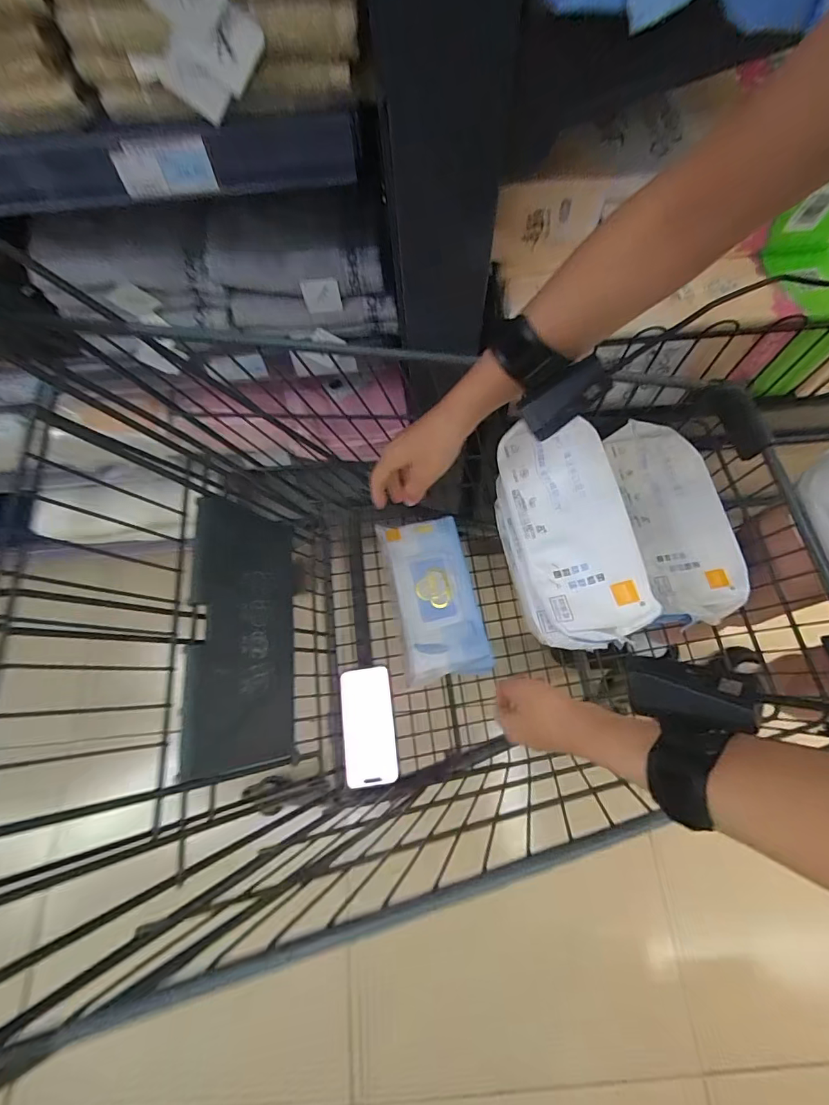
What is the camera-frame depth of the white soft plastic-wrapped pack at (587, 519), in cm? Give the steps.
Edges: (521, 422), (600, 648)
Physical span across the view ≈ 23.3 cm
Apparent span = √((600 − 521)² + (648 − 422)²) = 239 px
Focal length ≈ 480 px
Depth = focal length × physical span ÷ apparent span = 480 × 23.3 ÷ 239 = 46.8 cm
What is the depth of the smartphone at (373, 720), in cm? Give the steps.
Edges: (362, 668), (373, 788)
Physical span across the view ≈ 16.4 cm
Apparent span = √((373 − 362)² + (788 − 668)²) = 121 px
Depth = focal length × physical span ÷ apparent span = 480 × 16.4 ÷ 121 = 65.1 cm
